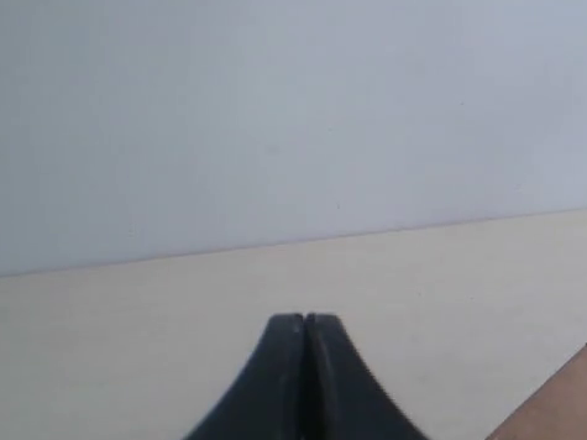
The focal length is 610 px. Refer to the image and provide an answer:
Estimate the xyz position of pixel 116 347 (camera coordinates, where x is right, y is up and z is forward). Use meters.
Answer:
(-0.164, -0.119, 0.576)

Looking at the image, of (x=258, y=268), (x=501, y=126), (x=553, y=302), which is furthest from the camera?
(x=501, y=126)

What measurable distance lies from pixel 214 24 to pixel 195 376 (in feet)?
1.14

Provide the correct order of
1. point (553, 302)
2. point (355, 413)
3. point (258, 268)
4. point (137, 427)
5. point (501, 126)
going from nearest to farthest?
point (355, 413) → point (137, 427) → point (553, 302) → point (258, 268) → point (501, 126)

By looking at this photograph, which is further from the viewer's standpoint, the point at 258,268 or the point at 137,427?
the point at 258,268

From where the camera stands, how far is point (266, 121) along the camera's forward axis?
68.3 cm

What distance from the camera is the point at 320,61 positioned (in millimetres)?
664

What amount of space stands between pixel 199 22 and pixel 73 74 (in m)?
0.14

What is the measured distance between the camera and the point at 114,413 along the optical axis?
499 millimetres

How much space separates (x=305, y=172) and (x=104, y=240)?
9.68 inches

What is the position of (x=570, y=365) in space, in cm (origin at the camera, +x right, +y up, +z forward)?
(17.1, -8.9, 37.9)

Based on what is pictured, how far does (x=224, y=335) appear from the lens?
590 millimetres

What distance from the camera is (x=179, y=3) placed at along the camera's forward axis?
0.60 meters

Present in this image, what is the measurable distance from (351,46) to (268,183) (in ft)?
0.60

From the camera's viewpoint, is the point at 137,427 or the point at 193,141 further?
the point at 193,141

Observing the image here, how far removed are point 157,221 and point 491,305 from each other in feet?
1.25

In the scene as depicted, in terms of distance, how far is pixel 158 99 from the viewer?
64.3 centimetres

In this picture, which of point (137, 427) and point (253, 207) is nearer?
point (137, 427)

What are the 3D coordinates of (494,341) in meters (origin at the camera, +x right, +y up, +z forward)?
(0.189, -0.114, 0.576)

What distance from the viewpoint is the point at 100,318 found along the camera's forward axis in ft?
2.04

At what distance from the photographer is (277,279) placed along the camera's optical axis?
2.243ft

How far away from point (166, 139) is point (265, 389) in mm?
604

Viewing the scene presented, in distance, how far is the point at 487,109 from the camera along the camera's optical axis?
2.439 feet
